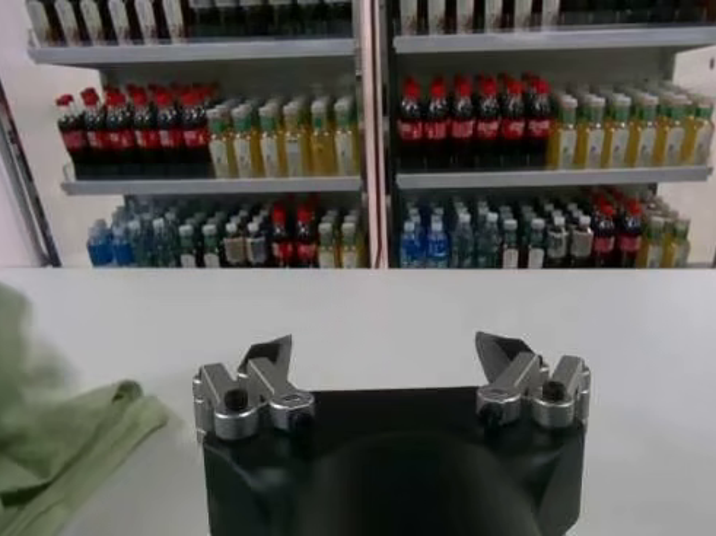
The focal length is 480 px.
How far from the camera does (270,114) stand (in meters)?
1.380

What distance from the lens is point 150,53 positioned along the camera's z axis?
4.373 ft

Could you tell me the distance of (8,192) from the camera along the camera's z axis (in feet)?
7.382

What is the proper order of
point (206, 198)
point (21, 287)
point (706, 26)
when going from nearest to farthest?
point (21, 287) < point (706, 26) < point (206, 198)

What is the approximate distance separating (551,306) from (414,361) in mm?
177

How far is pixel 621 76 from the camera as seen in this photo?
1.515 m

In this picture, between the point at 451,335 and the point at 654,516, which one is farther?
the point at 451,335

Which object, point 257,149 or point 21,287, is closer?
point 21,287

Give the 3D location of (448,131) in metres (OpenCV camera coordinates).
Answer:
(0.255, -0.381, 1.341)

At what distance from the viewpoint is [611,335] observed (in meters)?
0.445

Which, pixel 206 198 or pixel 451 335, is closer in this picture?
pixel 451 335

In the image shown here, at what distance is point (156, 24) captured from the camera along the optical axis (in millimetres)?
1343

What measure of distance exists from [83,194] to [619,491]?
5.236 ft

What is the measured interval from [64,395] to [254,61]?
1.402m

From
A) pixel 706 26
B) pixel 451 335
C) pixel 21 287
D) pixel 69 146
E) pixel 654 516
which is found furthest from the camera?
pixel 69 146

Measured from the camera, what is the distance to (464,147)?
1.349 meters

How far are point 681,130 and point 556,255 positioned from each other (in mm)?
470

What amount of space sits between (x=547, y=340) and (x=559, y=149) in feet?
3.344

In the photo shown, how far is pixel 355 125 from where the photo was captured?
1.373 metres

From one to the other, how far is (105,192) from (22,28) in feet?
3.565

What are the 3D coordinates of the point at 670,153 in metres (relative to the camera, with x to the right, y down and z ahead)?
(0.866, -0.318, 1.272)

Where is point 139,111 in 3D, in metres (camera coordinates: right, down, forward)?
(-0.613, -0.442, 1.415)

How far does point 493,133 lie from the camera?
1313mm
